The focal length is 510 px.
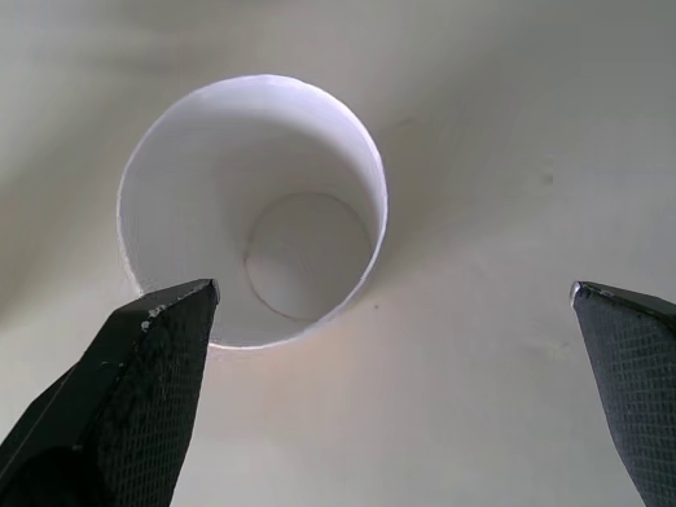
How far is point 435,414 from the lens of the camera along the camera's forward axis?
0.679 feet

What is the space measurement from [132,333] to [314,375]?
0.492ft

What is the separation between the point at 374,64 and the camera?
8.71 inches

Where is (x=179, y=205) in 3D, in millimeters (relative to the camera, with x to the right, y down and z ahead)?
(-48, -14, 155)

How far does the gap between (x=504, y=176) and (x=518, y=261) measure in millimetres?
35

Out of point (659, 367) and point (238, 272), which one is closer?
point (659, 367)

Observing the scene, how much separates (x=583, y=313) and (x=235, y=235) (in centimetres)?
13.1

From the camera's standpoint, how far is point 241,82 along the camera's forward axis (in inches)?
5.24

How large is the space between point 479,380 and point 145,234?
5.52 inches

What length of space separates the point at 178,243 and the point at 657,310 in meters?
0.124

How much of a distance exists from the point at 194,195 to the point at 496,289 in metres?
0.124

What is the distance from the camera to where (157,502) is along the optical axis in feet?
0.233

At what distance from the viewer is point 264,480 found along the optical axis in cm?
20.9

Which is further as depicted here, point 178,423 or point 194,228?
point 194,228

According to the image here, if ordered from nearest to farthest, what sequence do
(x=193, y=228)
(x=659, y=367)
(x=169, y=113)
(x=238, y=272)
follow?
(x=659, y=367) < (x=169, y=113) < (x=193, y=228) < (x=238, y=272)

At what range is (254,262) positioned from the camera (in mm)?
211

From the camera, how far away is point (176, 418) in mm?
78

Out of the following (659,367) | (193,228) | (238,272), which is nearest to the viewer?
(659,367)

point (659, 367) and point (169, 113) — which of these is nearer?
point (659, 367)

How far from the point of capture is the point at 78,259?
0.226m

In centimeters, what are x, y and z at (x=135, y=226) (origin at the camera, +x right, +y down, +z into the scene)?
(-5.4, -0.7, 13.8)

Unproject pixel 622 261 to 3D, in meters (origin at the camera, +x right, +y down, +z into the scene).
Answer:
(0.116, 0.003, 0.206)

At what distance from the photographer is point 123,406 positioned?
0.204 feet
